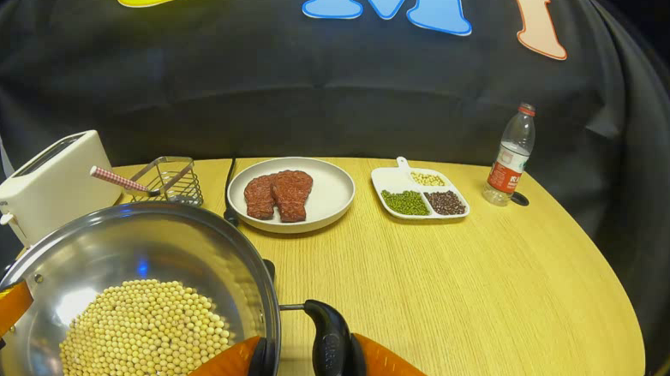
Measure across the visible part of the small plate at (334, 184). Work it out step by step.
Physical size ≈ 21.1 cm
Edge pixels: (226, 195), (354, 195)
Apparent size = 354 - 226 = 128 px
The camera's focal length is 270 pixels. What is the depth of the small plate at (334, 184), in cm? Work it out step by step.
Distance = focal length × physical size / apparent size = 270 × 21.1 / 128 = 44.5 cm
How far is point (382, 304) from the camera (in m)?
0.298
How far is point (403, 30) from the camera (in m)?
0.374
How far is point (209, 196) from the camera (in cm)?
47.7
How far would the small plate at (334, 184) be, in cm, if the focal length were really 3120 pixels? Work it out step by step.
Distance = focal length × physical size / apparent size = 3120 × 21.1 / 128 = 514.3 cm
